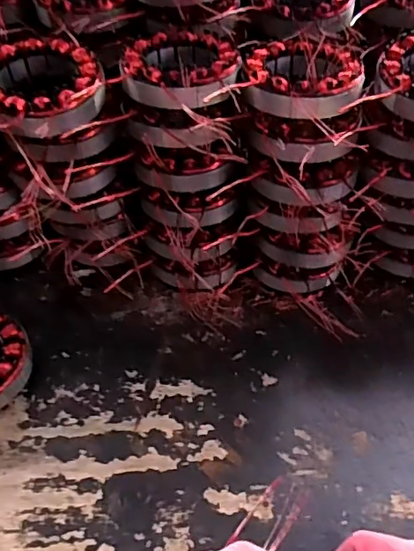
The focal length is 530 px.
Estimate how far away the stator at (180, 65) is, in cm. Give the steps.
Edge pixels: (120, 70), (240, 65)
Actual size ≈ 8.9 cm
Apparent size = √((240 − 120)² + (70 − 65)²) = 120 px
Distance = focal length × actual size ÷ apparent size = 530 × 8.9 ÷ 120 = 39.3 cm
